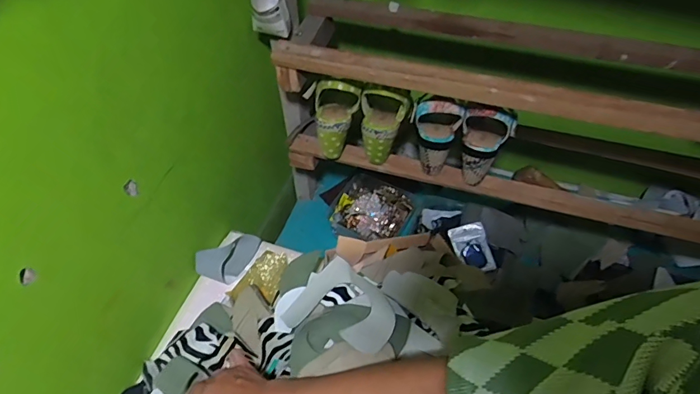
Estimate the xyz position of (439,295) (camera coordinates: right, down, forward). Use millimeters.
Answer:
(128, 140, 627)

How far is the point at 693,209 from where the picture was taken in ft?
3.123

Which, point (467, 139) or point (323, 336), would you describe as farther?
point (467, 139)

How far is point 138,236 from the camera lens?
592 millimetres

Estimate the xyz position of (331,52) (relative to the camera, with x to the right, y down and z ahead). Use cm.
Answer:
(-2.9, -22.6, 69.2)

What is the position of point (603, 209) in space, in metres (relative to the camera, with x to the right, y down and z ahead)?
(0.423, 0.021, 0.735)

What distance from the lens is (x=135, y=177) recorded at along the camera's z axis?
56.7 cm

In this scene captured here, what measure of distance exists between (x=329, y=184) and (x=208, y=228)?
1.288ft

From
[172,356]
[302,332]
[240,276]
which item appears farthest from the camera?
[240,276]

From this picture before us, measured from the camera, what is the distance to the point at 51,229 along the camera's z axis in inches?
18.30

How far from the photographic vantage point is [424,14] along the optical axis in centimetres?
75.5

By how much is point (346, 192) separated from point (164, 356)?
515 millimetres

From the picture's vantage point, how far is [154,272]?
2.127 ft

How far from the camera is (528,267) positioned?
0.935m

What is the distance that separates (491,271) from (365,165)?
1.071ft

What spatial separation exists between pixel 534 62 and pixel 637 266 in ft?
1.603

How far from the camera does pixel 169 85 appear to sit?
61.5 centimetres

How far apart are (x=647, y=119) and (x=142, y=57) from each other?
2.162ft

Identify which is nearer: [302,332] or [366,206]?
[302,332]

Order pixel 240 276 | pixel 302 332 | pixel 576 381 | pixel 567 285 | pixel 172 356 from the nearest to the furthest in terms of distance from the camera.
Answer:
pixel 576 381
pixel 302 332
pixel 172 356
pixel 240 276
pixel 567 285

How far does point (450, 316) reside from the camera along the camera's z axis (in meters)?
0.603

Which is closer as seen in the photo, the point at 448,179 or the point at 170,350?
the point at 170,350

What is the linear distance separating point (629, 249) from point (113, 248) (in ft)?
3.193
